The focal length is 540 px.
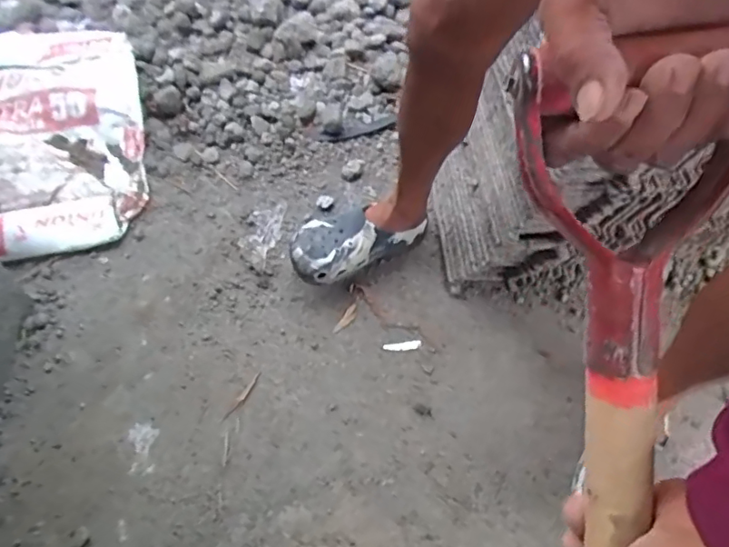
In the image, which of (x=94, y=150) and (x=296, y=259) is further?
(x=94, y=150)

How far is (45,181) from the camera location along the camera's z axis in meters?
1.028

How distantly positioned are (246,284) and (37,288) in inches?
14.18

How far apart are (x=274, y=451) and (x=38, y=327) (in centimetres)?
45.3

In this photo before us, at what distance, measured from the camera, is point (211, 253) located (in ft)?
3.227

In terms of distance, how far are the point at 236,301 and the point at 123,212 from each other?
29.7cm

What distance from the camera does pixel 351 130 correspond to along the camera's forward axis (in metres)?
1.175

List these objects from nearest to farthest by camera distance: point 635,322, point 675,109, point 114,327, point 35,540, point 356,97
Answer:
point 675,109 → point 635,322 → point 35,540 → point 114,327 → point 356,97

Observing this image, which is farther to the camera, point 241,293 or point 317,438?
point 241,293

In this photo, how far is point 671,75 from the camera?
0.245 metres

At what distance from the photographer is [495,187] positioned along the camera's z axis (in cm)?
86.8

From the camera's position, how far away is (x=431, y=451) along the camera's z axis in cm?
79.1

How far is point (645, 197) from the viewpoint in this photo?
0.774 m

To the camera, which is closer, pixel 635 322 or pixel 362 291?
pixel 635 322

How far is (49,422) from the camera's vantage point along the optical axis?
2.620ft

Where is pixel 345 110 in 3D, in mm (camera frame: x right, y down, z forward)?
(-43, -361, 1202)

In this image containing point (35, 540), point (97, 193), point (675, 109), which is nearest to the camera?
point (675, 109)

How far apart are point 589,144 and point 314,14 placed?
1270mm

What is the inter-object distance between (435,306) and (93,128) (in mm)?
791

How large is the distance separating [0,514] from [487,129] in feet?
3.045

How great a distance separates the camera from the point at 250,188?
3.518ft

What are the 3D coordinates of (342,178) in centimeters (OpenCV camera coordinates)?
(-4.4, -18.9, 108.1)

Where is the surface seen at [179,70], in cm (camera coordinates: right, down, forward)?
(-43.0, -47.0, 123.7)
